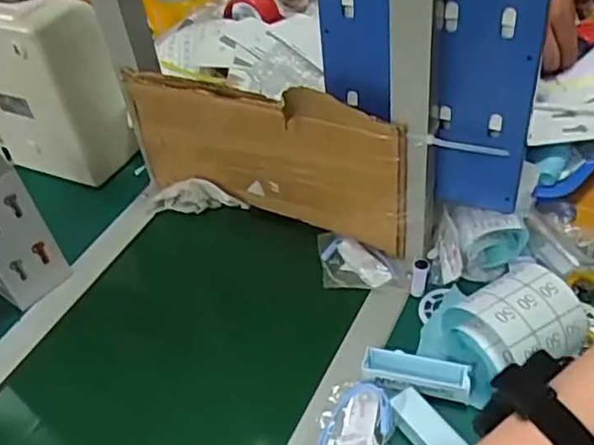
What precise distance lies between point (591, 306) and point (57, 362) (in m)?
0.768

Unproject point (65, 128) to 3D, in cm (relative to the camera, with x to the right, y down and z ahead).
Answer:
(-29.6, -12.0, 84.2)

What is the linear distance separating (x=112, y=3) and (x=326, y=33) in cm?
23.4

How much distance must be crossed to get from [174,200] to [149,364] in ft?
1.064

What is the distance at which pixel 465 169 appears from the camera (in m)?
0.652

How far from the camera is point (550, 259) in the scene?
2.210 feet

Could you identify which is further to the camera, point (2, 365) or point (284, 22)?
point (284, 22)

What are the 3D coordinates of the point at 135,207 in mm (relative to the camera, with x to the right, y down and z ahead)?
(-209, -19, 852)

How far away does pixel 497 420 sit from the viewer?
412mm

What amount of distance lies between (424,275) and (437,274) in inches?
0.65

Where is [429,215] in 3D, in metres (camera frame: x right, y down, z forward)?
(0.148, -0.008, 0.720)

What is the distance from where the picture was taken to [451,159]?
643 millimetres

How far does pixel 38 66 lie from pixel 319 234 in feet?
1.265

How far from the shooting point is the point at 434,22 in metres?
0.586

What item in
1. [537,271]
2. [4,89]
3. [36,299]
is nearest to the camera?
[537,271]

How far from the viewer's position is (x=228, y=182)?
0.820m

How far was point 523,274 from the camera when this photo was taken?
0.609m

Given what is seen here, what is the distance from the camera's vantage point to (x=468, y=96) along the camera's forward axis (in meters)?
0.634

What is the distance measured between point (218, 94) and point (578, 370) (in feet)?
1.568

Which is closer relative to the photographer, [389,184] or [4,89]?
[389,184]

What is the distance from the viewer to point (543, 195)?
74.1cm

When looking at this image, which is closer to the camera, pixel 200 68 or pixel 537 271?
pixel 537 271

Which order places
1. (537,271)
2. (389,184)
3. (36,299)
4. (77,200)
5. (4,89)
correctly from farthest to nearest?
(77,200), (4,89), (36,299), (389,184), (537,271)
